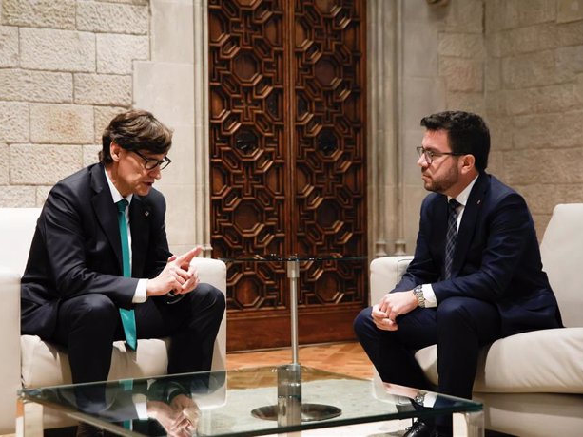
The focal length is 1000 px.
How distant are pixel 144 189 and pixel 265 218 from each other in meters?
2.66

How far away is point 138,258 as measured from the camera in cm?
369

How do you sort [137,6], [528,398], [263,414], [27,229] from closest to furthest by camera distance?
[263,414] < [528,398] < [27,229] < [137,6]

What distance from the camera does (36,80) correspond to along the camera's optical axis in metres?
5.37

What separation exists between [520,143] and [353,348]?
177cm

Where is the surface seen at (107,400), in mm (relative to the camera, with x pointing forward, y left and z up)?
(2566, 471, -468)

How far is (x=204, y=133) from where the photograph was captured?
5.92 metres

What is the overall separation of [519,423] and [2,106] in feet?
10.9

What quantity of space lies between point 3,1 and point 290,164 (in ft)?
6.57

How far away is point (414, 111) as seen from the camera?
6.51 meters

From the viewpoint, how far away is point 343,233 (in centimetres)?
652

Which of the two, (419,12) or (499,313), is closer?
(499,313)

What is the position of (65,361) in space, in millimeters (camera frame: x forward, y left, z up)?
(3377, 765, -484)

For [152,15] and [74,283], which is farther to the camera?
[152,15]

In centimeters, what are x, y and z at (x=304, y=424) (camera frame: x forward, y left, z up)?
(233, -3, -48)

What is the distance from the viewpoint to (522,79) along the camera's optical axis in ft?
21.6

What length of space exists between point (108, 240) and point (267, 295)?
110 inches

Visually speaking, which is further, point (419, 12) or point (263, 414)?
point (419, 12)

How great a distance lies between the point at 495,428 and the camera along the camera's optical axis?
10.7ft

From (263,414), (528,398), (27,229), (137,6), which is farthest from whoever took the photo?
(137,6)

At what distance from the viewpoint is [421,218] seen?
148 inches

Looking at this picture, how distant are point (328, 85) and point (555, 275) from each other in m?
3.00

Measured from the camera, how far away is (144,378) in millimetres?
2897
